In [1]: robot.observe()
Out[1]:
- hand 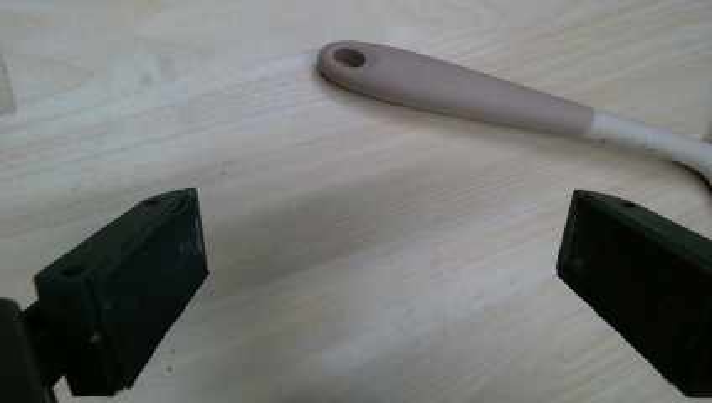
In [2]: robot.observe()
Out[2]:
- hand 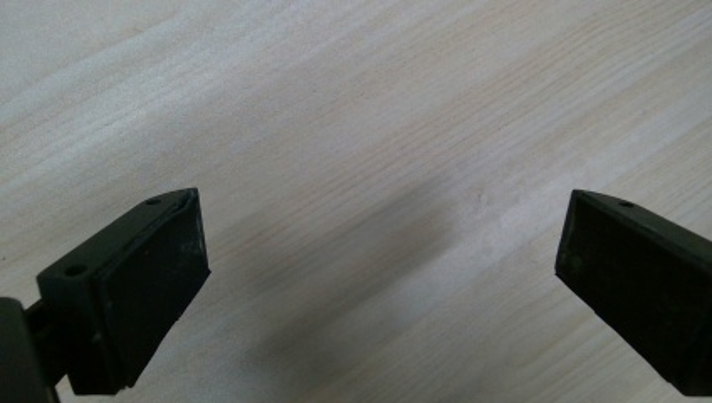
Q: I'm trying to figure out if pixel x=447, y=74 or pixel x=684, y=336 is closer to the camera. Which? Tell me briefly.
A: Pixel x=684, y=336, by the look of it.
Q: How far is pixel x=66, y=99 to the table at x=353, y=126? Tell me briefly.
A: Best guess: 86 mm.
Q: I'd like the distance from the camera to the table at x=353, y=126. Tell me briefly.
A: 120 mm, roughly.
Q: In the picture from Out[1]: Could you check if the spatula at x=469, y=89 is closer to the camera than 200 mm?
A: yep
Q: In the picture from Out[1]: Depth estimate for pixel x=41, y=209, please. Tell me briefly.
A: Somewhere near 115 mm.
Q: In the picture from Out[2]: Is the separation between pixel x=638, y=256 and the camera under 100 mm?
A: yep
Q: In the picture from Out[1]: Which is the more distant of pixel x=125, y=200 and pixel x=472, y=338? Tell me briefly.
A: The farther one is pixel x=472, y=338.
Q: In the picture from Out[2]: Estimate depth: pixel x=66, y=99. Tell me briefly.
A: Approximately 106 mm.
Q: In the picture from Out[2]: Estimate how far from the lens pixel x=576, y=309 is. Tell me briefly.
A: Approximately 134 mm.
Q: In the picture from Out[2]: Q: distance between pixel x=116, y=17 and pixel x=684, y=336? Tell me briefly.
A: 157 mm
